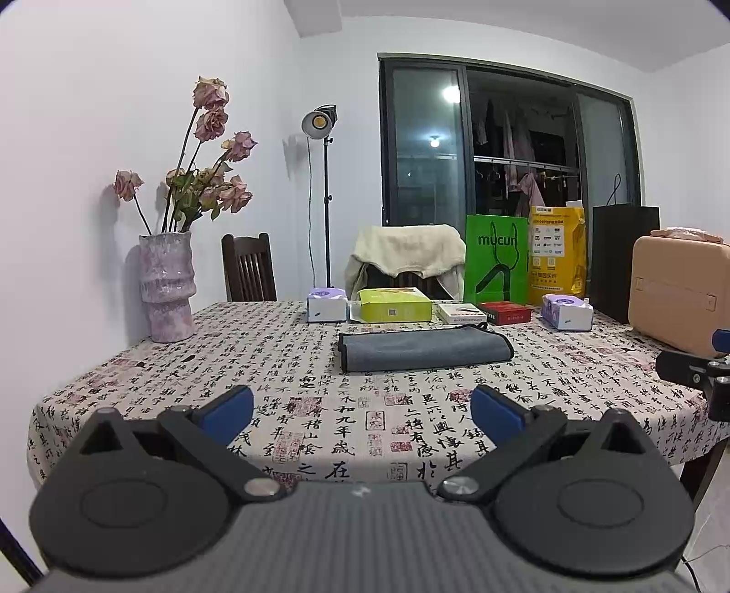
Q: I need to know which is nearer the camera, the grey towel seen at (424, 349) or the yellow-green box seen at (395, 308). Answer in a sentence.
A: The nearer one is the grey towel.
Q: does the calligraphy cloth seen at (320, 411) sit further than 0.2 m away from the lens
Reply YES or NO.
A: YES
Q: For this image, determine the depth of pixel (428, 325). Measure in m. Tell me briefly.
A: Close to 0.756 m.
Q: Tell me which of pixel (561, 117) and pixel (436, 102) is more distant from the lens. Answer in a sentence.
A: The farther one is pixel (561, 117).
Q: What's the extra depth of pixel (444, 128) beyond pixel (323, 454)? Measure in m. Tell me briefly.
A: Looks like 1.863 m.
